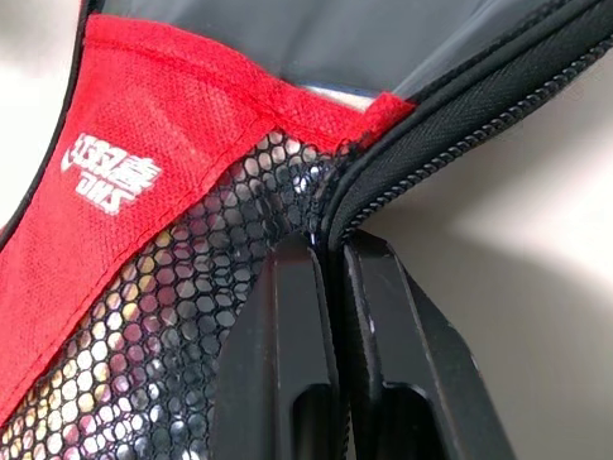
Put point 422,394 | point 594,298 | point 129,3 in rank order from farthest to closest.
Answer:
point 129,3
point 594,298
point 422,394

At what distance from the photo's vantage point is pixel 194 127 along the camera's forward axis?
4.30 inches

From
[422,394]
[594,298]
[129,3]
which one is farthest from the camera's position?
[129,3]

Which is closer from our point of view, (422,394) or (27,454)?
(422,394)

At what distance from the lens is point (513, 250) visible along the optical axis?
0.096m

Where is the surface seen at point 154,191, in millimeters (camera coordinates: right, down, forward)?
(-34, -9, 108)

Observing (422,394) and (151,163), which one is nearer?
(422,394)

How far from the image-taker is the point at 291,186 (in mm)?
97

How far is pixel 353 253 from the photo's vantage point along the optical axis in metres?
0.080

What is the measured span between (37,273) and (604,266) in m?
0.125

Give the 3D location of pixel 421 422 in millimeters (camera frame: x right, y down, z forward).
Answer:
(14, 24, 63)

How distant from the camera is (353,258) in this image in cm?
7.9

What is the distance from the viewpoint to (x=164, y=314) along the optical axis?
0.330ft

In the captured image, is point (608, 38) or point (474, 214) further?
point (474, 214)

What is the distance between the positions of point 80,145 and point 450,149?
0.097 metres

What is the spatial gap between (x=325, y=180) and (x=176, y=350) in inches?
1.75

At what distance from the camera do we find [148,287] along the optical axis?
10.3 cm

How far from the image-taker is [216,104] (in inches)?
4.31

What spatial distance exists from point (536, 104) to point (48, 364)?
4.38 inches

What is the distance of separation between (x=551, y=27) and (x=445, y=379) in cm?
5.1

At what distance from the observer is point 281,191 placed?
3.86 inches

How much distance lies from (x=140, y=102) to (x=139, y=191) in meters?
0.025

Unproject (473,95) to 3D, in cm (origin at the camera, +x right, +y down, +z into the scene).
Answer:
(2.5, -2.0, 7.5)
